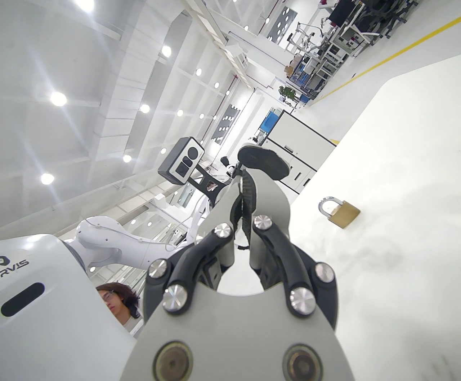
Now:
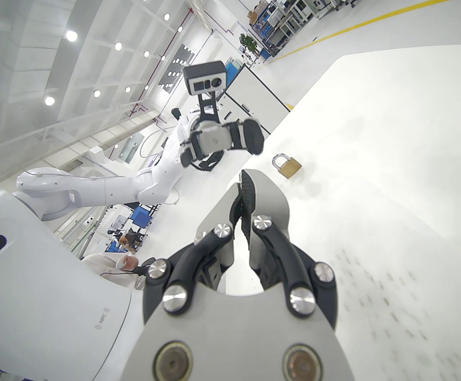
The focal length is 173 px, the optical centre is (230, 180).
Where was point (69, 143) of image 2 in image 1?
[140, 191]
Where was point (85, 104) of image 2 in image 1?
[154, 159]
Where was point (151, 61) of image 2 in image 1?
[205, 121]
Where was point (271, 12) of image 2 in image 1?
[305, 62]
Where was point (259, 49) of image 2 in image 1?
[298, 95]
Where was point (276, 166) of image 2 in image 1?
[324, 213]
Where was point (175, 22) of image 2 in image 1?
[223, 88]
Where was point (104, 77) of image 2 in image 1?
[168, 138]
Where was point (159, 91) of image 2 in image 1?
[212, 144]
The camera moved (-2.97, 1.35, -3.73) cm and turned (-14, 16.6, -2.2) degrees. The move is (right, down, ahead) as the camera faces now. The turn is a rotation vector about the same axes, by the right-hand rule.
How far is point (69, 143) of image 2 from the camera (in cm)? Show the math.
In image 1: (140, 191)
Lens distortion: too large to triangulate
Estimated depth ≈ 410.4 cm
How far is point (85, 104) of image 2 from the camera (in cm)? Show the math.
In image 1: (154, 159)
Lens distortion: too large to triangulate
Estimated depth ≈ 390.8 cm
